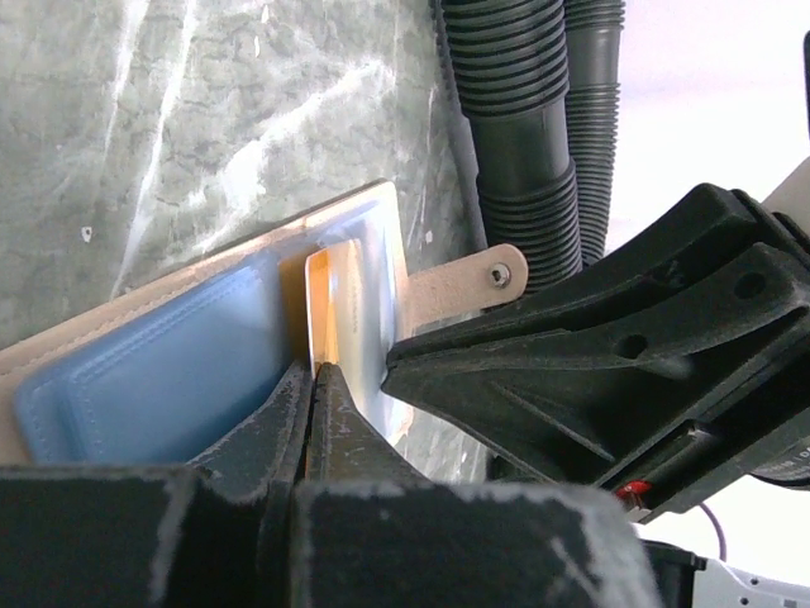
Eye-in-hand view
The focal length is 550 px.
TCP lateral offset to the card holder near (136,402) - 0.033 m left
